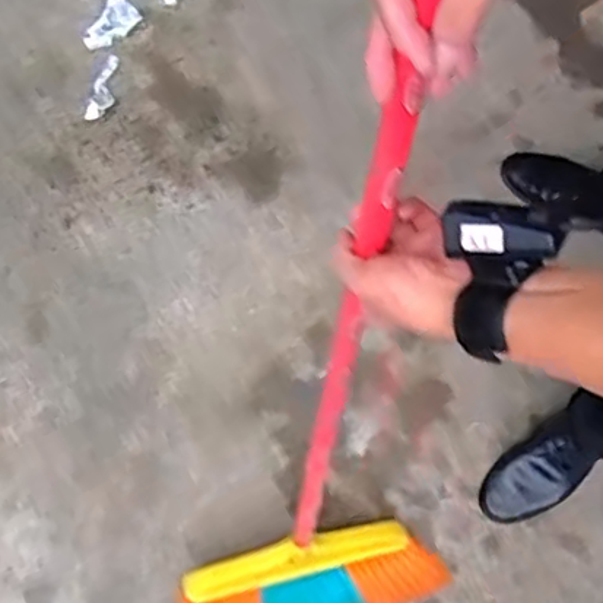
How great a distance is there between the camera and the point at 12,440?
129.3 centimetres

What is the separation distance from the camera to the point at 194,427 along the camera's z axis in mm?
1291

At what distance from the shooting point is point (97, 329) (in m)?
1.32

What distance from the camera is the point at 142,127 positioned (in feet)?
4.72

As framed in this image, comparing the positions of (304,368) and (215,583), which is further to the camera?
(304,368)

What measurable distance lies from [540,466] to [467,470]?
110 millimetres

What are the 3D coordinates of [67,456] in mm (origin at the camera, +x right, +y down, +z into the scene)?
(-350, 232, 1279)

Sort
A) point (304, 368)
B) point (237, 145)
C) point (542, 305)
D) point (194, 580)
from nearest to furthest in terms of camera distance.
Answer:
point (542, 305) → point (194, 580) → point (304, 368) → point (237, 145)

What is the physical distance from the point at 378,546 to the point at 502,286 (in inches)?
30.48

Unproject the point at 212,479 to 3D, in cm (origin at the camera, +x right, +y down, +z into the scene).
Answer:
(-13.2, 26.4, 126.4)

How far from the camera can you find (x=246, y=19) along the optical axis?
1.49 meters

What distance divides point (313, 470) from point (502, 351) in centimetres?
45.2

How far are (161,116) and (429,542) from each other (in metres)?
0.82

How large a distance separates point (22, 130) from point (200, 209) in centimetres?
34.2

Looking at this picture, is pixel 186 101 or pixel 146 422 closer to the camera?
pixel 146 422

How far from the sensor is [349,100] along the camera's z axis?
1.43m

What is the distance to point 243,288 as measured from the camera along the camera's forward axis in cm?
135.7

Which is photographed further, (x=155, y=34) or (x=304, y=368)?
(x=155, y=34)

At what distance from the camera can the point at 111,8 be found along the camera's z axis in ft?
4.90

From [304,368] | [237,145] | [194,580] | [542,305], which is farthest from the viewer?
[237,145]

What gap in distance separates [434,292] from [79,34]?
1.16 meters

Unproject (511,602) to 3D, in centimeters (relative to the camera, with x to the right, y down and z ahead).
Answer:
(30.7, 43.7, 123.2)

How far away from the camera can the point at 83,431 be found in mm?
1284
